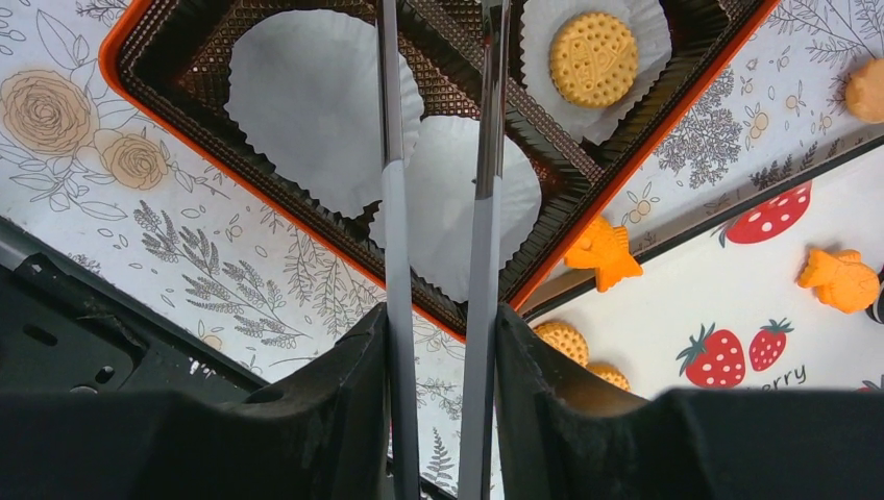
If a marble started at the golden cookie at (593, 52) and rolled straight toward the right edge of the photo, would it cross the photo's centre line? no
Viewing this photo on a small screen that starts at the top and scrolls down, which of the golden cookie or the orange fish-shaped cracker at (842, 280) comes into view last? the orange fish-shaped cracker
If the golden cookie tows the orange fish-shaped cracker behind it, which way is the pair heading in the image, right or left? left
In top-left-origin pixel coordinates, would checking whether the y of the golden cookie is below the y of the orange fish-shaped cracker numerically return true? yes
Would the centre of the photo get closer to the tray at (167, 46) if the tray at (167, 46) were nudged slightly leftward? no
